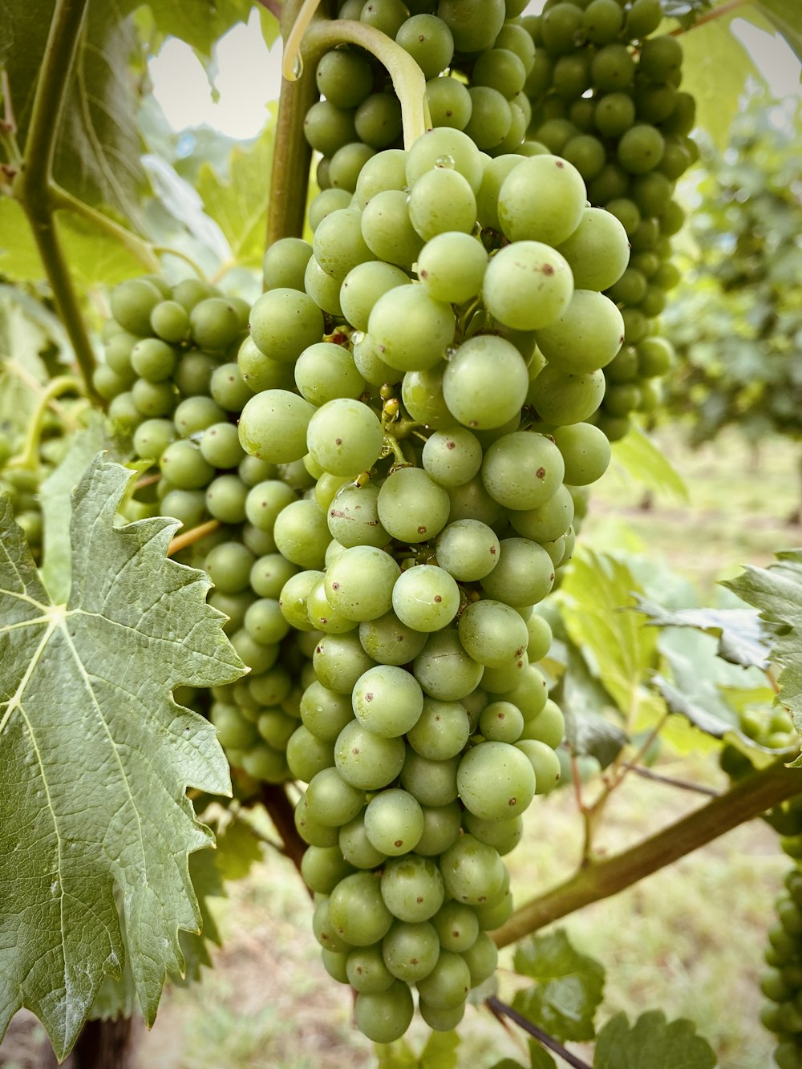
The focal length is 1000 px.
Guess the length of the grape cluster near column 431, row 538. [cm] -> 16.1 cm
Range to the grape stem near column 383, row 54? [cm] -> 18.0 cm
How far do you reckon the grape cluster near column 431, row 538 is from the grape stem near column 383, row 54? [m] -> 0.088 m
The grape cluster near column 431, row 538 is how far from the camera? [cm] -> 17.6 cm
